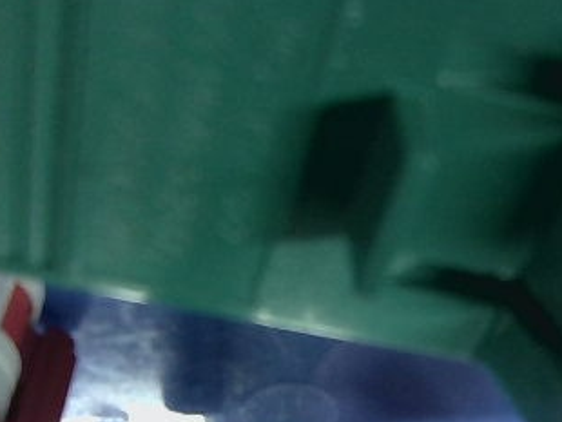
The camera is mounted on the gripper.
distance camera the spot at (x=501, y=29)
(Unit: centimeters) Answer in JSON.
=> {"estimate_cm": 6.0}
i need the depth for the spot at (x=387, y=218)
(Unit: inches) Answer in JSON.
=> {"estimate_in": 2.6}
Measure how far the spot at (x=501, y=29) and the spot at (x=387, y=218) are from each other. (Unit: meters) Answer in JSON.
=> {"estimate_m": 0.017}
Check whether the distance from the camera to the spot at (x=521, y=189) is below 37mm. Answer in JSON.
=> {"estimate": false}
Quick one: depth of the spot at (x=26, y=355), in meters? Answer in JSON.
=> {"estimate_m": 0.115}
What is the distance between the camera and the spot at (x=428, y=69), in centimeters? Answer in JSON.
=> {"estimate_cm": 6.2}
